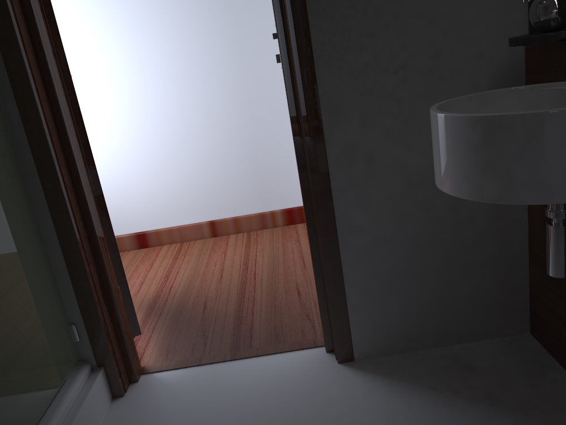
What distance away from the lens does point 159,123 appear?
305 cm

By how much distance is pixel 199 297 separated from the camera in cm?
242

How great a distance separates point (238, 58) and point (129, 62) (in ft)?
2.09

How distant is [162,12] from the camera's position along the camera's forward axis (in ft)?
9.43

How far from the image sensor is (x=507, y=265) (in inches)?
64.9

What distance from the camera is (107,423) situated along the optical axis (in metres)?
1.63

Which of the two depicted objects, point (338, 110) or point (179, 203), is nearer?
point (338, 110)

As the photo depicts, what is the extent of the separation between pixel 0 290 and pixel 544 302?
5.17ft

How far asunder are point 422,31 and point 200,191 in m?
2.01

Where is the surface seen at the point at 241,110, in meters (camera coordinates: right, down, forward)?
(-0.25, -0.61, 3.04)

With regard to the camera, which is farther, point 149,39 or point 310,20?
point 149,39

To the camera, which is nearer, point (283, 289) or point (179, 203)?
point (283, 289)

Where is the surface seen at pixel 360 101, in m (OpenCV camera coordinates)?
(0.23, -0.33, 1.48)

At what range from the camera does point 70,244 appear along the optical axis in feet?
5.21

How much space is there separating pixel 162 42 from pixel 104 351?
1.89m

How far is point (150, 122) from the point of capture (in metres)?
3.05

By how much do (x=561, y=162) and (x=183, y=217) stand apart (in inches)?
103

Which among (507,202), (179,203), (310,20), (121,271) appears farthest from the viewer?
(179,203)

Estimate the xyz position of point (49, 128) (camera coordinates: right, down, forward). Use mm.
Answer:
(-696, -251, 1507)

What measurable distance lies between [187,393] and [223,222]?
1.60 m

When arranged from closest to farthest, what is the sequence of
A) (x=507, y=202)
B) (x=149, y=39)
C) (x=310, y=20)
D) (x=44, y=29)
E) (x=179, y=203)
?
1. (x=507, y=202)
2. (x=310, y=20)
3. (x=44, y=29)
4. (x=149, y=39)
5. (x=179, y=203)

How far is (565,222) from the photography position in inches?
43.1

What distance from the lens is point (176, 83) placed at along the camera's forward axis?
2985 millimetres
